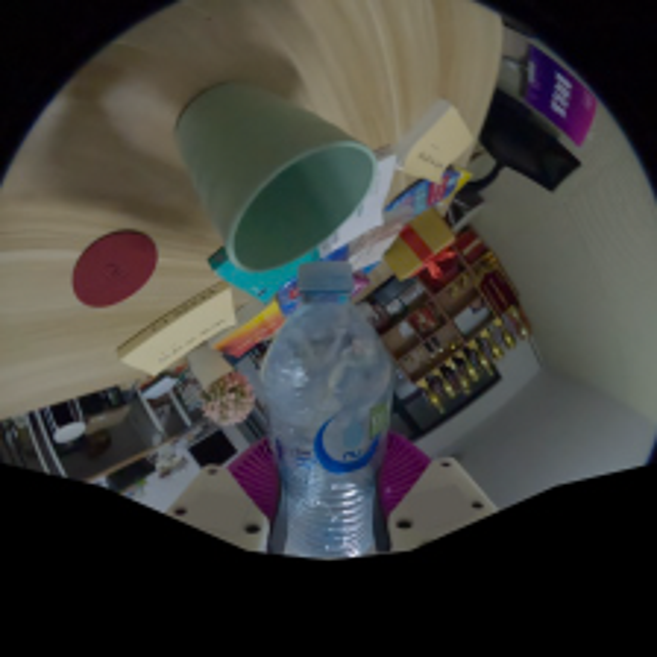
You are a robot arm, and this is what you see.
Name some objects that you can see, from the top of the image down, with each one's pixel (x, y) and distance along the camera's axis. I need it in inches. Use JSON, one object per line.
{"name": "green cup", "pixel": [227, 180], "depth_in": 3.1}
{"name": "teal box", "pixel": [262, 285], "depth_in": 15.2}
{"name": "beige card", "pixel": [209, 312], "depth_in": 13.8}
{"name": "gold trophy", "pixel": [517, 318], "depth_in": 108.9}
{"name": "gold trophy", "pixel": [485, 335], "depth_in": 113.7}
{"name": "gold trophy", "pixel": [508, 338], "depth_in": 111.6}
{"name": "gold trophy", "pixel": [479, 353], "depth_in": 115.9}
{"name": "pink flower bouquet", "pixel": [230, 400], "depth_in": 17.4}
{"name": "gold trophy", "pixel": [435, 400], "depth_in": 123.6}

